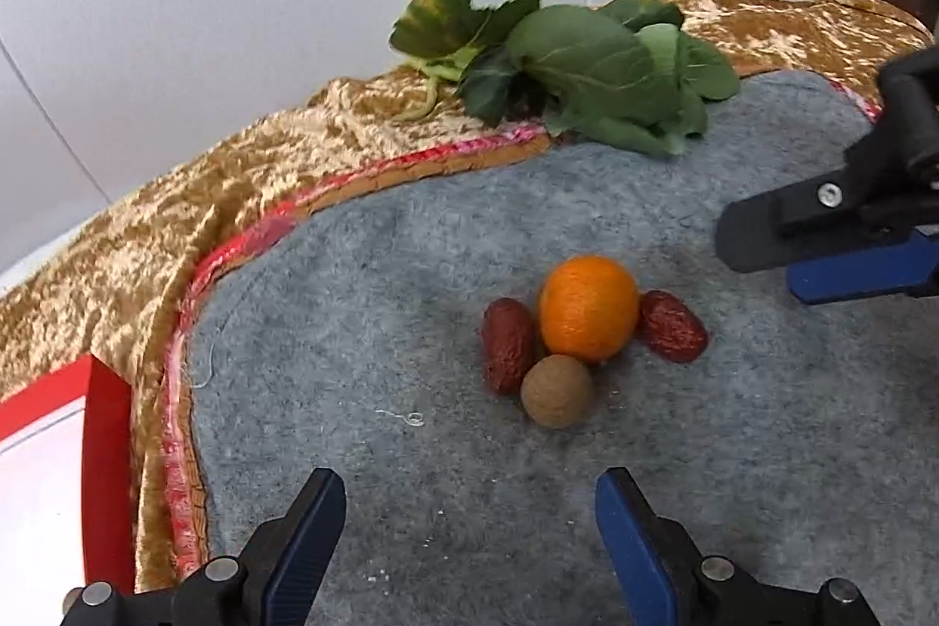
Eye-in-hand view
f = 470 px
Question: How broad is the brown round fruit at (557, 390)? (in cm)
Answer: approximately 2.1 centimetres

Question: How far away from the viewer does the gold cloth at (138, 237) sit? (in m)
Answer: approximately 0.219 metres

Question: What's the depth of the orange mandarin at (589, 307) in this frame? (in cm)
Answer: approximately 13.5 centimetres

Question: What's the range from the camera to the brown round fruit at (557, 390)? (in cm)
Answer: approximately 13.3 centimetres

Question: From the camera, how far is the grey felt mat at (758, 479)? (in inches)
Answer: approximately 4.6 inches

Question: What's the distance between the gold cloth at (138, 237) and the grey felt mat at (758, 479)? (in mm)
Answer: approximately 320 millimetres

